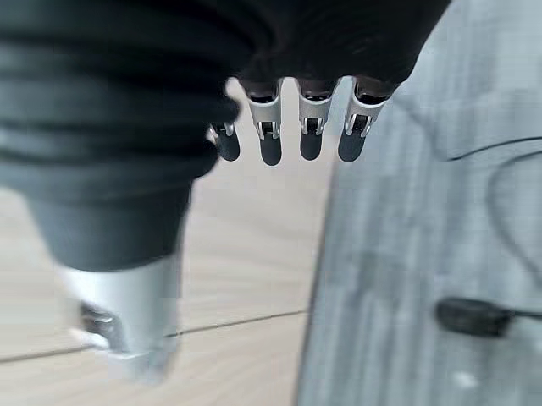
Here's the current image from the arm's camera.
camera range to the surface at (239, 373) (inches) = 16.8
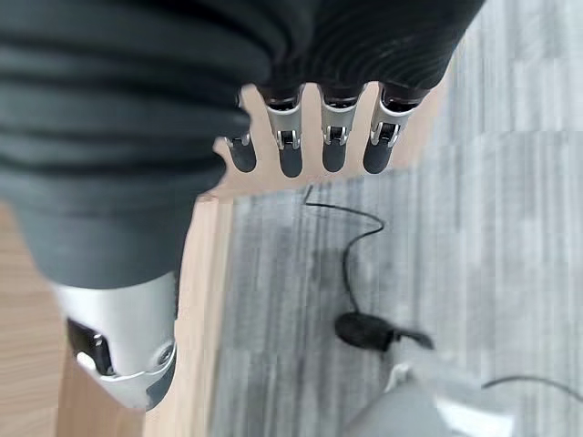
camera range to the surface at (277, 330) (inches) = 25.0
